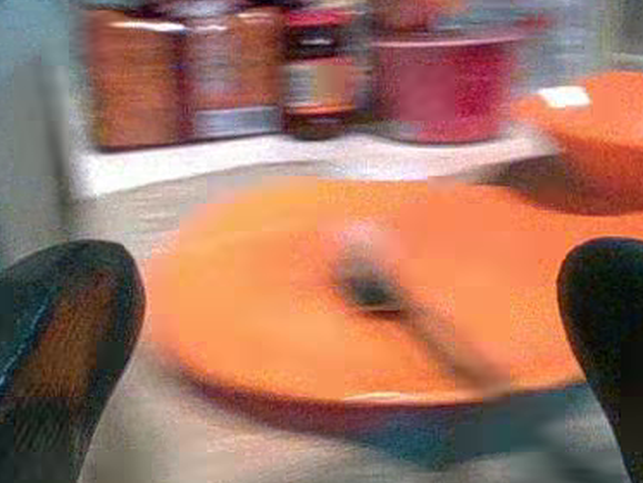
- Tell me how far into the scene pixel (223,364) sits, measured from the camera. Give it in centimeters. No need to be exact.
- That's 24 cm.
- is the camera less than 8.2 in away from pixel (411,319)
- No
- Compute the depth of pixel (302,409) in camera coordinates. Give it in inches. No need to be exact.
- Approximately 9 in.
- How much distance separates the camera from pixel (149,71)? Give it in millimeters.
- Close to 572 mm.
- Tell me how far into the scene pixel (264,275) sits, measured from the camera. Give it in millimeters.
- I'd say 312 mm.
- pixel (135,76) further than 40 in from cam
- No
